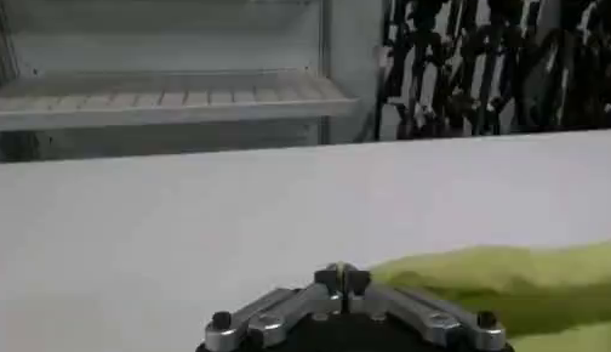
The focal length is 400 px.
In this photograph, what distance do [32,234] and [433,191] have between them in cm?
39.2

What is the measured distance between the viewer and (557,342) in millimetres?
237

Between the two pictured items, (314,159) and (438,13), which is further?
(438,13)

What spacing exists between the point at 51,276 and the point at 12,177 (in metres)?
0.211

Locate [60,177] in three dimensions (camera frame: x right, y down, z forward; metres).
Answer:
(-0.274, 0.002, 0.453)

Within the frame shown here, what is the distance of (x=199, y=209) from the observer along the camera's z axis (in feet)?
1.306

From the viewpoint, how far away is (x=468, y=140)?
58.5 cm

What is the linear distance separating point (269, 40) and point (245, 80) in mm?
178

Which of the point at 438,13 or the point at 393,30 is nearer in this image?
the point at 438,13

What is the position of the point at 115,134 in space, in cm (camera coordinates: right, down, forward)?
(-58.1, -12.8, 124.2)

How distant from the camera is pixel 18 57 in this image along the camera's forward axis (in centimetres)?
113.4

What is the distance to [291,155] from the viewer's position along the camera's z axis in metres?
0.523

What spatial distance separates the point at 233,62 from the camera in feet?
4.137

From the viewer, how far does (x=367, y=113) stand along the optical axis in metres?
0.962

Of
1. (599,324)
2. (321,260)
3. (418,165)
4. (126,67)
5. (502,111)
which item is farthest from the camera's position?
(502,111)

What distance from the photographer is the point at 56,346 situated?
24.6 centimetres

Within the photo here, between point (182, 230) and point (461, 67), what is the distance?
109.4cm

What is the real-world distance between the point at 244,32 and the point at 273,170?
2.889 ft

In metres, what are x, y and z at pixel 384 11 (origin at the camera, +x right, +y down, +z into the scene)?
(0.169, -0.348, 0.843)

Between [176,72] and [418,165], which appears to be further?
[176,72]

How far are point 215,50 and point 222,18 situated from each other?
0.095 metres

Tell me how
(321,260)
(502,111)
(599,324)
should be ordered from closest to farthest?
(599,324)
(321,260)
(502,111)

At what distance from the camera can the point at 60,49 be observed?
114.7 centimetres
